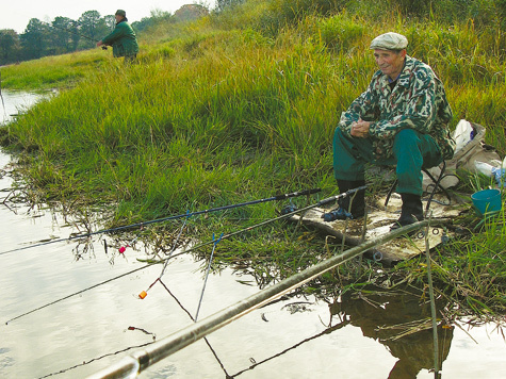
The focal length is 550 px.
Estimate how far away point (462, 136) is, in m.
4.289
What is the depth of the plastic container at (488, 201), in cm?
354.7
